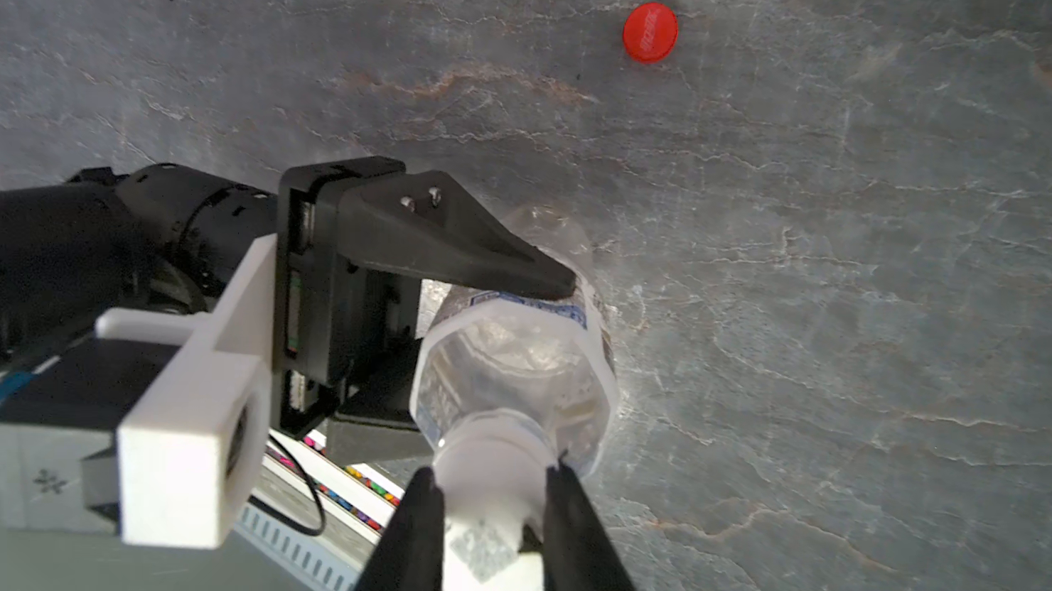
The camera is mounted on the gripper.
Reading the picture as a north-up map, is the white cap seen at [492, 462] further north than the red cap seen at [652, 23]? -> No
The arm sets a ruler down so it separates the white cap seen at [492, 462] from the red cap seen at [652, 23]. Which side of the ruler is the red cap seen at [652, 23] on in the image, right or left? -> Right
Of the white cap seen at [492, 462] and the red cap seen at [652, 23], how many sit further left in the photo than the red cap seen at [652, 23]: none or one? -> One
